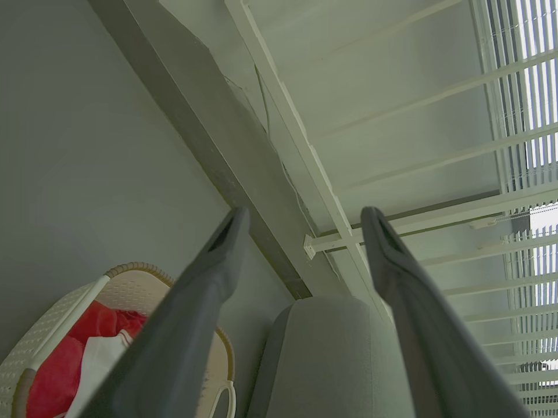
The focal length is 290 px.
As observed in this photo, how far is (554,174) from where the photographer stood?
2.559 ft

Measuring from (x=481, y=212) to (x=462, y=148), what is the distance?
0.796ft

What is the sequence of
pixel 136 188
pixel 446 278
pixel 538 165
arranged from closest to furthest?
1. pixel 136 188
2. pixel 538 165
3. pixel 446 278

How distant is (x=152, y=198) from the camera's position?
60.3 centimetres

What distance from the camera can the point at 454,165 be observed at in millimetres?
965

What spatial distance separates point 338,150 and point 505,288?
32.94 inches

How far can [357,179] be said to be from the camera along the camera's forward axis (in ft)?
3.599

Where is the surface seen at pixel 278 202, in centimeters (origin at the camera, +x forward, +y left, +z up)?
(95.0, 0.2, 2.3)

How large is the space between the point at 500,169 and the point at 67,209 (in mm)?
1120

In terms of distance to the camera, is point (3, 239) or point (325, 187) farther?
point (325, 187)

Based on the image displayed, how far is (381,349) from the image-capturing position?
635mm

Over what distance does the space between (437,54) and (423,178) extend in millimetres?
426

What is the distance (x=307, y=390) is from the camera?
572 mm

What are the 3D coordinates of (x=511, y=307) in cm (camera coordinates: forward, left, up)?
(108.5, -94.4, -40.6)

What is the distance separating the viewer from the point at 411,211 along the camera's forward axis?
1.109 meters

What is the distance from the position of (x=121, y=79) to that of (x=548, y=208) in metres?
1.254

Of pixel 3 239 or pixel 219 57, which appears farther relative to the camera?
pixel 219 57

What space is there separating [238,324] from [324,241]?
17.20 inches

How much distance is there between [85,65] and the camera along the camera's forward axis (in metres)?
0.535

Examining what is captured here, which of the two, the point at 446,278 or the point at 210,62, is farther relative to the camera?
the point at 446,278

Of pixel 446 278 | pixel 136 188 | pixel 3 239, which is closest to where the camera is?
pixel 3 239

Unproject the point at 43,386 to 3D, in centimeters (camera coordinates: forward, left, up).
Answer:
(32.1, 26.6, -20.1)

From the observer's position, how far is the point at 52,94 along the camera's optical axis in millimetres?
472
